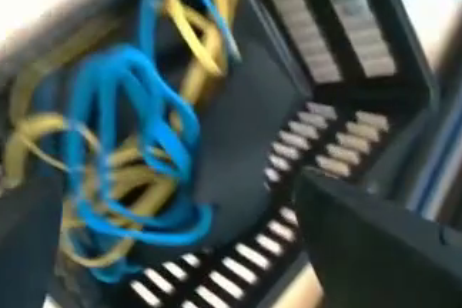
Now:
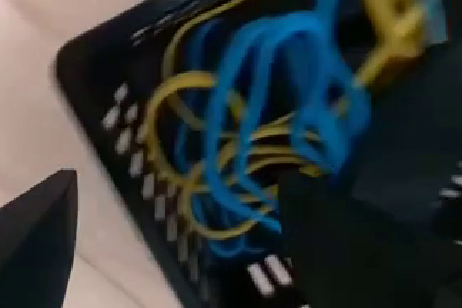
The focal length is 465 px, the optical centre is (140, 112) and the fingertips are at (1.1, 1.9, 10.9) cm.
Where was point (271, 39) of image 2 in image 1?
[110, 74]
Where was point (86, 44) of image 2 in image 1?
out of view
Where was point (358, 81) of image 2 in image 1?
[185, 100]
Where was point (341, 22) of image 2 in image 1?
[159, 53]
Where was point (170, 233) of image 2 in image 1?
[56, 269]
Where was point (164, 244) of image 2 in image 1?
[54, 278]
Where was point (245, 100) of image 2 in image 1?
[96, 132]
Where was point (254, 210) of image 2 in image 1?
[127, 230]
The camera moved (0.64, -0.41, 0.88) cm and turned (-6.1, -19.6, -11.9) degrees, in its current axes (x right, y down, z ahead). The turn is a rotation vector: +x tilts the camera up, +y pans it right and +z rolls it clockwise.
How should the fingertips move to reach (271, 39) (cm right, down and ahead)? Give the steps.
Same point in image 1: (110, 74)
Lens distortion: small
Corrected for the turn = (110, 74) rotated by (6.1, 19.6, 11.9) degrees = (287, 32)
Parallax in x = 287 - 271 = 16 px
Pixels from centre = 287 - 140 = 147 px
Depth = (focal length * move right - pixels from centre * move ahead) / parallax = (465 * 0.64 - 147 * 0.88) / 16 = (297.6 - 129.36) / 16 = 168.24 / 16 = 10.5 cm
Right of the camera = (x - centre x) * depth / focal length = (271 - 140) * 10.5 / 465 = 3.0 cm
Down from the camera = (y - centre y) * depth / focal length = (39 - 112) * 10.5 / 465 = -1.6 cm
From the fingertips = (right, down, depth) - fingertips = (3.0, -1.6, 10.5) - (1.1, 1.9, 10.9) = (1.9, -3.5, -0.4) cm
Between the fingers? no
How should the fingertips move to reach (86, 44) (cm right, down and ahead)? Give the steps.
Same point in image 1: out of view, so can't triangulate
Depth ~ 9.9 cm
Right of the camera = (x - centre x) * depth / focal length = (86 - 140) * 9.9 / 465 = -1.1 cm
Down from the camera = (y - centre y) * depth / focal length = (44 - 112) * 9.9 / 465 = -1.4 cm
From the fingertips = (right, down, depth) - fingertips = (-1.1, -1.4, 9.9) - (1.1, 1.9, 10.9) = (-2.2, -3.3, -1.0) cm
Between the fingers? no
